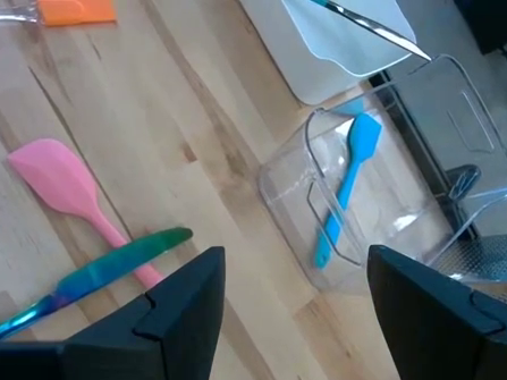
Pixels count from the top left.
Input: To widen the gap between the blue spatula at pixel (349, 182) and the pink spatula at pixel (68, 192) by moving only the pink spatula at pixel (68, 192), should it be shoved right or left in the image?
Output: left
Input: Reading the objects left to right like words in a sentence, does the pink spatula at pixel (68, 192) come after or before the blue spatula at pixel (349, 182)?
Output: before
